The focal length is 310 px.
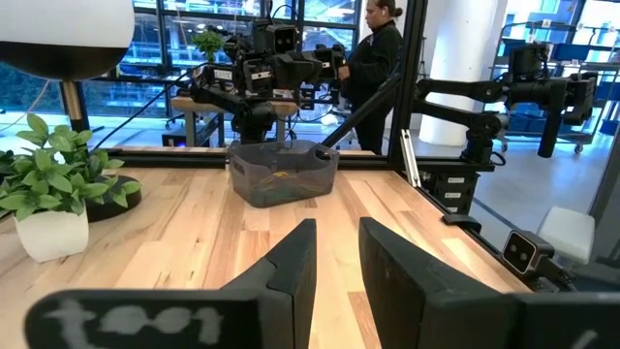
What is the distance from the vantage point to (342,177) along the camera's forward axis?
733 millimetres

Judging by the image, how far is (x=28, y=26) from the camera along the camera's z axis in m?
0.36

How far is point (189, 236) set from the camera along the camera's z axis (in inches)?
18.21

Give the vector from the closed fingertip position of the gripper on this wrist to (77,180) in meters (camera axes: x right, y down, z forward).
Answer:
(-0.276, -0.016, 0.242)

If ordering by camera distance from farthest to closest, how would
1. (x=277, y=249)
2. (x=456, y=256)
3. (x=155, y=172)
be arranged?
(x=155, y=172) > (x=456, y=256) > (x=277, y=249)

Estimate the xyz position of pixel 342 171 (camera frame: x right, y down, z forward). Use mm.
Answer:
(75, -17, 779)

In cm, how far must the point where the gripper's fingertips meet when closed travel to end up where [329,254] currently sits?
34.3

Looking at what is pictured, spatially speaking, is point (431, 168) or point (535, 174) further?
point (535, 174)

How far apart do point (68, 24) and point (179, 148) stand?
47.0 centimetres

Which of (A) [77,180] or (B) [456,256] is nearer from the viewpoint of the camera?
(A) [77,180]

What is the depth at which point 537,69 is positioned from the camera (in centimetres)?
67.8

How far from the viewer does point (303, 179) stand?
585 mm

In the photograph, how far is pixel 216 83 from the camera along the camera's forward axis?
2.771 feet

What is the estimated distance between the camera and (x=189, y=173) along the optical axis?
70.7 centimetres

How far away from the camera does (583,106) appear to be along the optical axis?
61.7 centimetres

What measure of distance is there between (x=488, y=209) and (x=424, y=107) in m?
2.14

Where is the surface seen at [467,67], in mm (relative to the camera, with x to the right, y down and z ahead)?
(1703, -1212, 3421)

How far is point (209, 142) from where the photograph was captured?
2745 mm

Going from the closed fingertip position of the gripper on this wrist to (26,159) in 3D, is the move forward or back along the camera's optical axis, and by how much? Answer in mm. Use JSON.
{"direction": "forward", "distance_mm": 219}

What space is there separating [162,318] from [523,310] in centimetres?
4.2

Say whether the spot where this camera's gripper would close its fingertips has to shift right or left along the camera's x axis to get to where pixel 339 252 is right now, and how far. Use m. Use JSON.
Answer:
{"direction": "right", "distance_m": 0.028}

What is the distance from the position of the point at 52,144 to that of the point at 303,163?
1.332 ft

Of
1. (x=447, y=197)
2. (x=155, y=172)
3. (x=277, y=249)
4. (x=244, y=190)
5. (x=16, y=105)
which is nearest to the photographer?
(x=277, y=249)

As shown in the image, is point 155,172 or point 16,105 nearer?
point 155,172

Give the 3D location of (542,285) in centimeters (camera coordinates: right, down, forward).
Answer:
(29.2, 13.6, 39.2)

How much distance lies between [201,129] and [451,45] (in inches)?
109.96

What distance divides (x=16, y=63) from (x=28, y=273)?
10.19 inches
